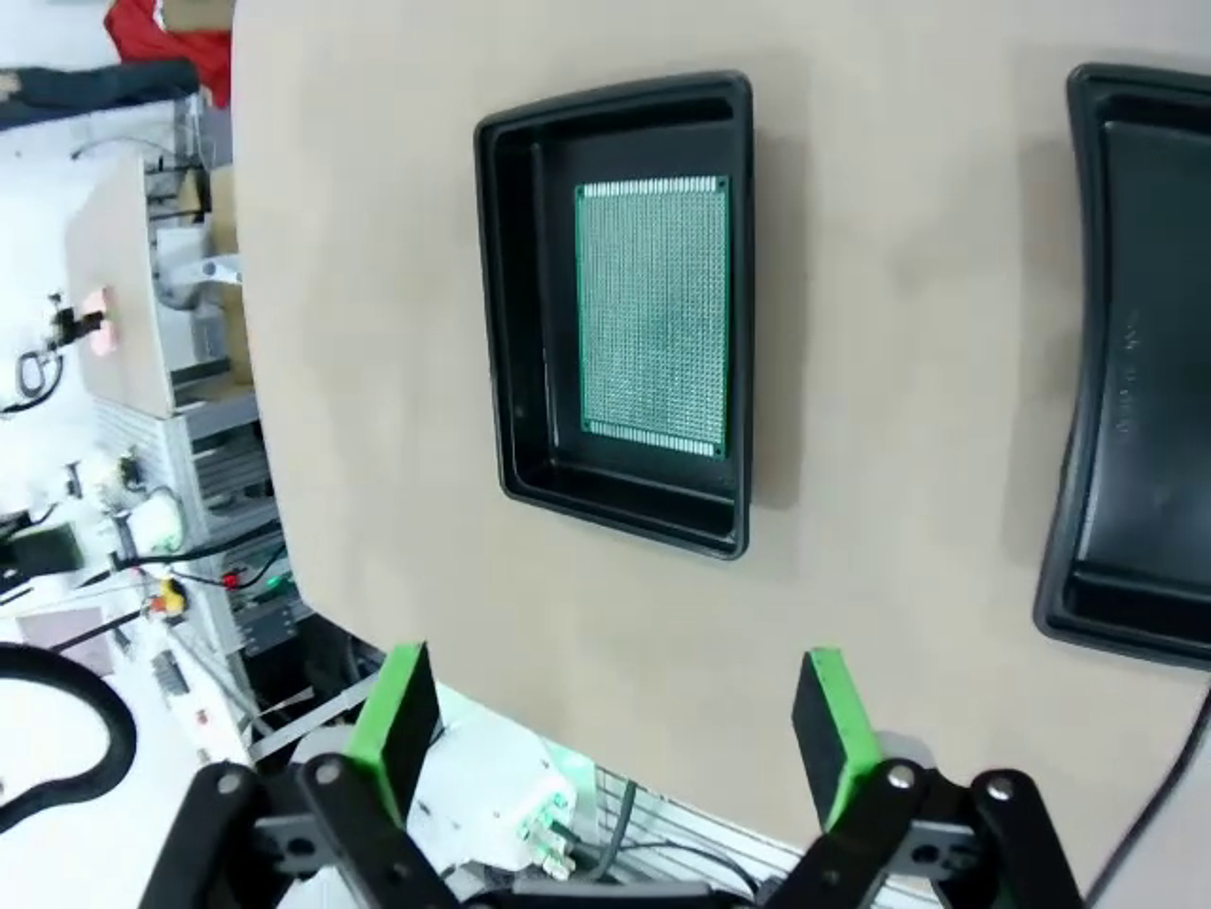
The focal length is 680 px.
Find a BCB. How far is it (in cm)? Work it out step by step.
Location: (653, 315)
Edges: (652, 178), (652, 445)
Apparent size = 445 - 178 = 267 px
Physical size ~ 11.9 cm
Depth = focal length * physical size / apparent size = 680 * 11.9 / 267 = 30.3 cm
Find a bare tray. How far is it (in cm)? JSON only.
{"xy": [1136, 362], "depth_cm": 18.0}
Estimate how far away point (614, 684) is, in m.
0.375
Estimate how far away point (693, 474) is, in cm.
30.2
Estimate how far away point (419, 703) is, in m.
0.119
